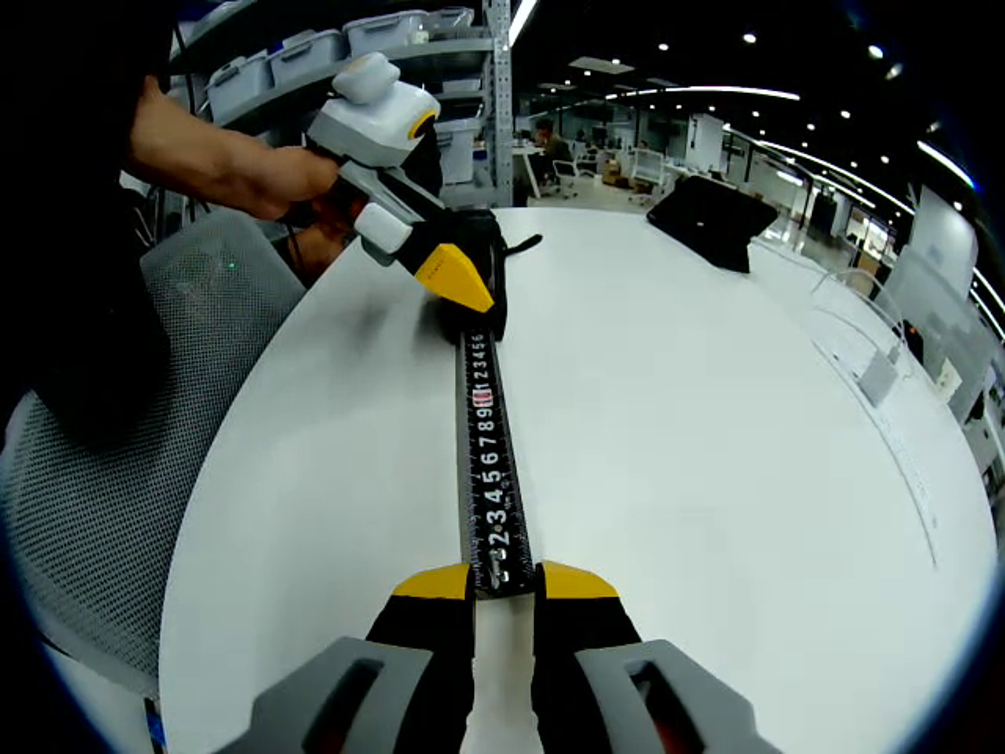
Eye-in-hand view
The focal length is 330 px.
- Looking at the tape measure, how wide is it? (Unit: centimetres) Number only.
= 2.3
- depth from camera for the tape measure
(Unit: centimetres) Number only.
= 11.6
